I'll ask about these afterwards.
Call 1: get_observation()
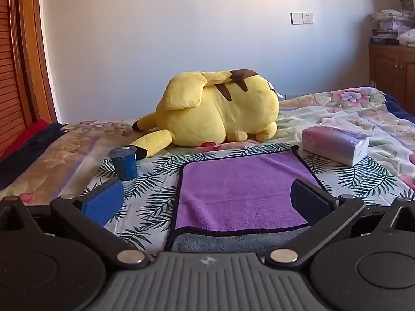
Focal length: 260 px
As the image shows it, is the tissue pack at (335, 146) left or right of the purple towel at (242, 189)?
Right

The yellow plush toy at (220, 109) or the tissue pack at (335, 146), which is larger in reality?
The yellow plush toy

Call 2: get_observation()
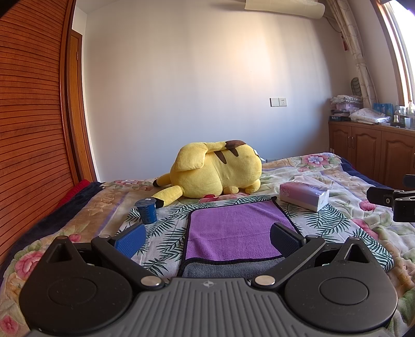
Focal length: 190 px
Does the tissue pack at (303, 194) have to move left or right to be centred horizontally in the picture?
Left

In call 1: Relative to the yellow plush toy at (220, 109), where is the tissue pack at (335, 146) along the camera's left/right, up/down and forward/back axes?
Right by 0.259 meters, down by 0.093 meters and back by 0.235 meters

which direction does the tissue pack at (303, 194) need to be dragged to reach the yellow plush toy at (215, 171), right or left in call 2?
Left

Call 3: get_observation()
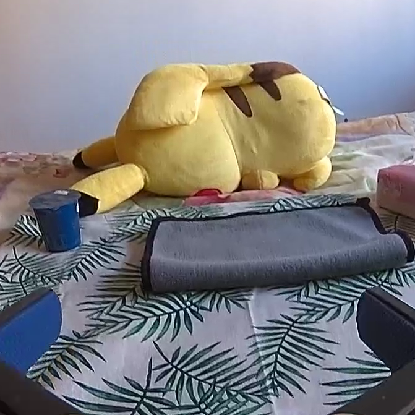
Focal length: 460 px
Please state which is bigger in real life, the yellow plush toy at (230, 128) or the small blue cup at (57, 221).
The yellow plush toy

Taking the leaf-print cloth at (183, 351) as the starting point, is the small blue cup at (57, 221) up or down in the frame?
Up

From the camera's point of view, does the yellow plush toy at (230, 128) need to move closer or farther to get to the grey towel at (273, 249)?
Closer

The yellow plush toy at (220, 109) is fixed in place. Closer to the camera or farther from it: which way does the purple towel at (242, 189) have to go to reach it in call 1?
Farther

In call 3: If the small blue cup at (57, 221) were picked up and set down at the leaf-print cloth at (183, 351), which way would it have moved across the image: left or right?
Right

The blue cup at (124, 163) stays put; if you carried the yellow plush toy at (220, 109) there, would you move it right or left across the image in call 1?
Left

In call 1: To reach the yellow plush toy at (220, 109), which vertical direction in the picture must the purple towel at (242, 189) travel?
Up

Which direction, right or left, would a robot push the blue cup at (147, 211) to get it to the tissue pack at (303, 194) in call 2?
Right

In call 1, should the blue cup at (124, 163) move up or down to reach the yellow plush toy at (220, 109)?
Up

